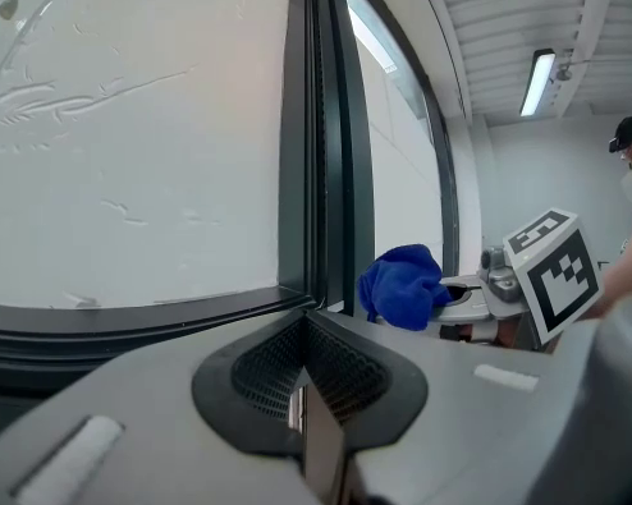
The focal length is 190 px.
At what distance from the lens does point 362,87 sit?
0.873ft

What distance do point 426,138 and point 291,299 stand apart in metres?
1.574

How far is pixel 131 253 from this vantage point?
14.3cm

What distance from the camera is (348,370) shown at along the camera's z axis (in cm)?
7.9

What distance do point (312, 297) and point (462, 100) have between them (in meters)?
2.876

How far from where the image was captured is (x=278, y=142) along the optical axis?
259 millimetres

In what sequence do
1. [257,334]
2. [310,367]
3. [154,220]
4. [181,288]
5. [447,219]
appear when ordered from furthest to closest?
[447,219] → [181,288] → [154,220] → [310,367] → [257,334]

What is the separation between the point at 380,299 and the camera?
161 mm

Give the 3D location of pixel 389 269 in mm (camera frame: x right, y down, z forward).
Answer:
(65, 16, 168)

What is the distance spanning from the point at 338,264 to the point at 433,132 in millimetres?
2059

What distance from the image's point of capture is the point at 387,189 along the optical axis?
583mm

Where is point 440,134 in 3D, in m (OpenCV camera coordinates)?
(1.254, -1.103, 1.511)

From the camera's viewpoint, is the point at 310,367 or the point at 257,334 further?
the point at 310,367

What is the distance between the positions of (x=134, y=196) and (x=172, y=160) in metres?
0.055

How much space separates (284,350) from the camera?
0.093 m

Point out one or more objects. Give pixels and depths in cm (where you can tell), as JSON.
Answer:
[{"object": "cap", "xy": [630, 136]}, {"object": "cloth", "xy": [406, 287], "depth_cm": 15.2}, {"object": "post", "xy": [326, 128], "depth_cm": 21.9}]

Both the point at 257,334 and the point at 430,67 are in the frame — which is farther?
the point at 430,67

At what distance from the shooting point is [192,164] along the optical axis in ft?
0.579
